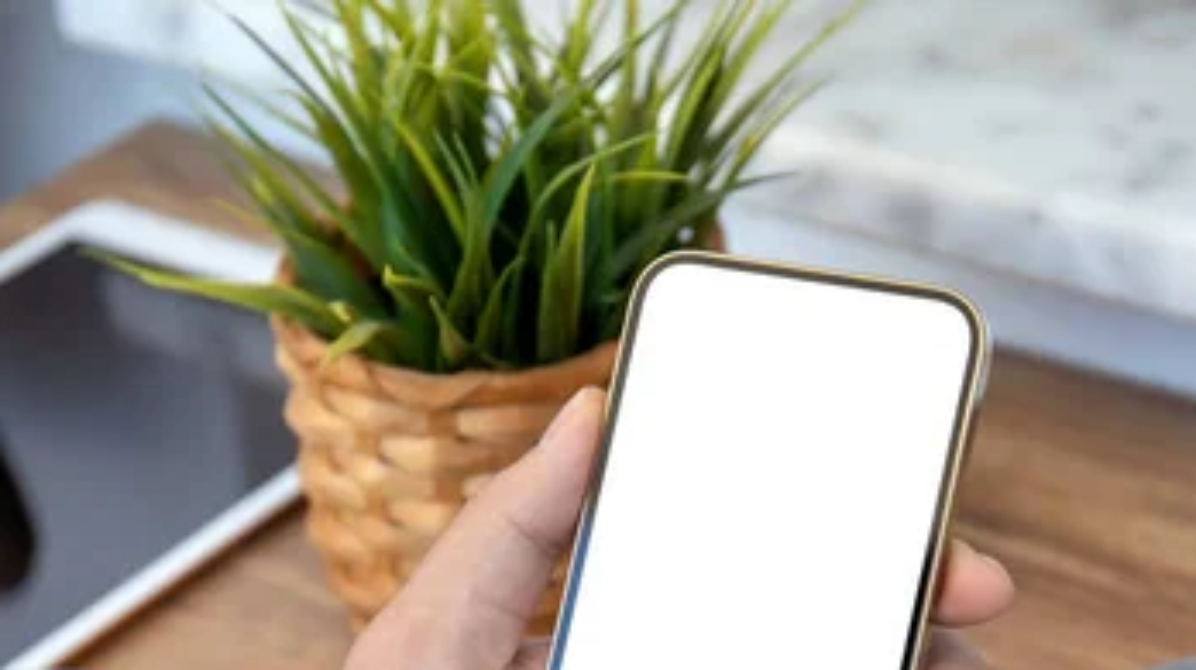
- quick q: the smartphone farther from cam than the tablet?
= No
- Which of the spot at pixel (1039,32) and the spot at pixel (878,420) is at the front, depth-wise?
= spot at pixel (878,420)
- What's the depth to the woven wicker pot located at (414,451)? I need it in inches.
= 29.6
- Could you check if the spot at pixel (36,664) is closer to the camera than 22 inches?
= No
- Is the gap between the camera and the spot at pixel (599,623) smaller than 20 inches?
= No
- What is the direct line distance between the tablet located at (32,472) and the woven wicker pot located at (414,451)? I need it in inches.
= 7.5
